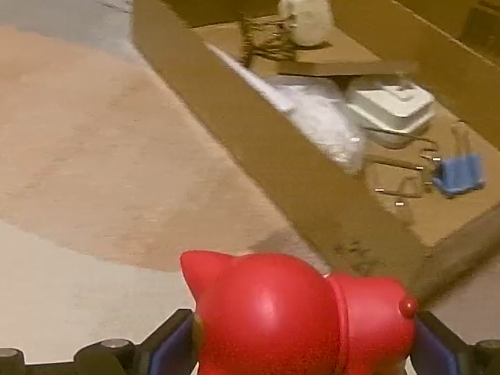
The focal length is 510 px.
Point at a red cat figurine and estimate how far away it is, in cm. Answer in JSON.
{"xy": [279, 332], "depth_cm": 12.0}
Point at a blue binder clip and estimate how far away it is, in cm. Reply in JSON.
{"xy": [462, 171], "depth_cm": 36.3}
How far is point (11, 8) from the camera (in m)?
0.445
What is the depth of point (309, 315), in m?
0.123
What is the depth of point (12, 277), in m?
0.244
